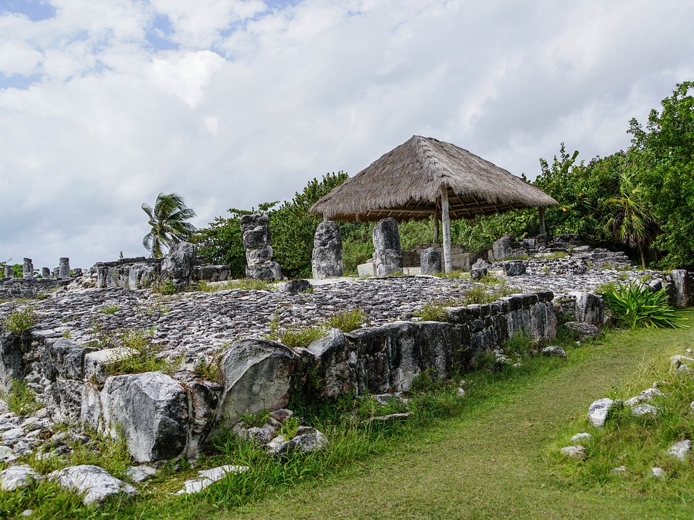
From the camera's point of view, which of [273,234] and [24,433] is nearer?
[24,433]

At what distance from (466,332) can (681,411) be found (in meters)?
2.80

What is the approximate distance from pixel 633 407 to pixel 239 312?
4.54 metres

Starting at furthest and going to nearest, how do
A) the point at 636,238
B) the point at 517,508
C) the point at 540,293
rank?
the point at 636,238 > the point at 540,293 > the point at 517,508

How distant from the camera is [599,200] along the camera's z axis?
59.6ft

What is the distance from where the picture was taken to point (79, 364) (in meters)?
5.05

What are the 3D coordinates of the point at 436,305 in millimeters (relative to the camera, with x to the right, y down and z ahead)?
(1179, 610, 6902)

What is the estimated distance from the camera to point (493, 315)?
7430 mm

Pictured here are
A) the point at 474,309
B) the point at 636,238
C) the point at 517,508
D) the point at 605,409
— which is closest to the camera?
the point at 517,508

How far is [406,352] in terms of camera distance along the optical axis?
18.9 feet

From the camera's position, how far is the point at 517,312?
7.96 metres

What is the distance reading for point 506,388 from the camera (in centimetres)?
622

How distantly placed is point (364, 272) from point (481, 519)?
1264cm

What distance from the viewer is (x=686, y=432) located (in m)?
3.87

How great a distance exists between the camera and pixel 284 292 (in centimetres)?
829

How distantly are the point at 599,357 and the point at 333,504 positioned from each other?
18.4 ft

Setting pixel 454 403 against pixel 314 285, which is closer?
pixel 454 403

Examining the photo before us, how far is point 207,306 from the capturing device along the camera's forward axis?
7383 millimetres

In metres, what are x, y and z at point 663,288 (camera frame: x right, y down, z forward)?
(6.58, 0.60, 10.93)

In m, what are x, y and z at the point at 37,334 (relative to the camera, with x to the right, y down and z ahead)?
(-3.66, 0.88, 6.08)

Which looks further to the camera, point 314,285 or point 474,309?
point 314,285

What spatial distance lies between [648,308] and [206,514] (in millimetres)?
9267

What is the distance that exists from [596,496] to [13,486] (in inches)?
161
